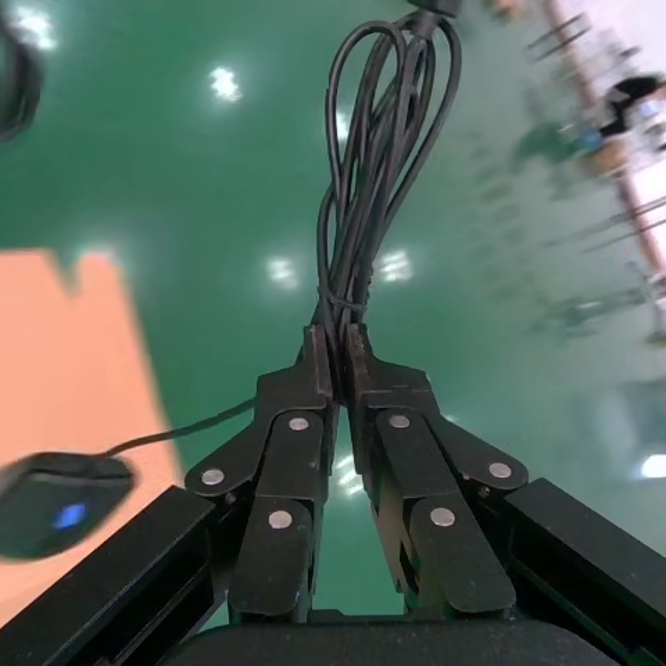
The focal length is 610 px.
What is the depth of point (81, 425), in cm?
52.4
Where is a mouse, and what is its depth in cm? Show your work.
Pixel: (47, 498)
Endpoints: (50, 453), (50, 555)
Apparent size = 555 - 453 = 102 px
Physical size ≈ 8.1 cm
Distance from the camera = focal length * physical size / apparent size = 610 * 8.1 / 102 = 48.4 cm
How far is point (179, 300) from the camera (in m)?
0.736
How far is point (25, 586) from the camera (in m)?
0.468
